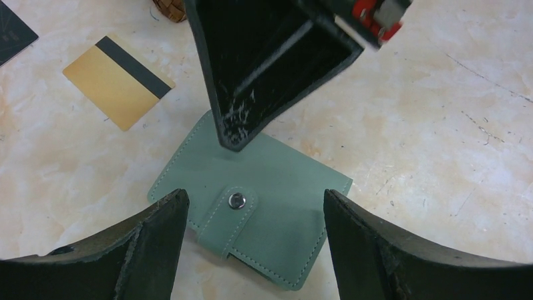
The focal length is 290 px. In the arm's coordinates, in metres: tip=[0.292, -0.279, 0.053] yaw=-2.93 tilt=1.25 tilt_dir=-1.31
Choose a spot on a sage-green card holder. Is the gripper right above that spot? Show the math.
Sage-green card holder: at (256, 187)
Going straight down, the gripper lands at: (259, 205)
Gap right in the picture: about -0.002 m
Gap up in the picture: about 0.012 m
Picture right, in the arm's axes = (cos(yaw), sin(yaw)) = (cos(-2.93), sin(-2.93)) = (-0.978, -0.210)
Picture up, in the arm's axes = (-sin(yaw), cos(yaw)) = (0.210, -0.978)
Move = gap right * picture right + gap up * picture up = -0.002 * (-0.978, -0.210) + 0.012 * (0.210, -0.978) = (0.004, -0.011) m
Goal = tip + move = (0.292, -0.279) + (0.004, -0.011) = (0.296, -0.290) m
Distance to move = sqrt(0.004^2 + (-0.011)^2) = 0.012 m
Lined up (within 0.02 m)? 0.012 < 0.02, so yes
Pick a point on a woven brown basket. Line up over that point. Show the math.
Woven brown basket: at (175, 13)
Going straight down, the gripper lands at: (259, 205)
Gap right in the picture: about -0.071 m
Gap up in the picture: about 0.165 m
Picture right, in the arm's axes = (cos(yaw), sin(yaw)) = (cos(-2.93), sin(-2.93)) = (-0.978, -0.210)
Picture up, in the arm's axes = (-sin(yaw), cos(yaw)) = (0.210, -0.978)
Move = gap right * picture right + gap up * picture up = -0.071 * (-0.978, -0.210) + 0.165 * (0.210, -0.978) = (0.104, -0.146) m
Goal = tip + move = (0.292, -0.279) + (0.104, -0.146) = (0.396, -0.425) m
Distance to move = sqrt(0.104^2 + (-0.146)^2) = 0.179 m
Lined up to begin with (within 0.02 m)? 0.179 >= 0.02, so no
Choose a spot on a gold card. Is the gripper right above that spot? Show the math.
Gold card: at (119, 80)
Going straight down, the gripper lands at: (259, 205)
Gap right in the picture: about -0.115 m
Gap up in the picture: about 0.107 m
Picture right, in the arm's axes = (cos(yaw), sin(yaw)) = (cos(-2.93), sin(-2.93)) = (-0.978, -0.210)
Picture up, in the arm's axes = (-sin(yaw), cos(yaw)) = (0.210, -0.978)
Move = gap right * picture right + gap up * picture up = -0.115 * (-0.978, -0.210) + 0.107 * (0.210, -0.978) = (0.135, -0.080) m
Goal = tip + move = (0.292, -0.279) + (0.135, -0.080) = (0.427, -0.359) m
Distance to move = sqrt(0.135^2 + (-0.080)^2) = 0.157 m
Lined up (within 0.02 m)? 0.157 >= 0.02, so no
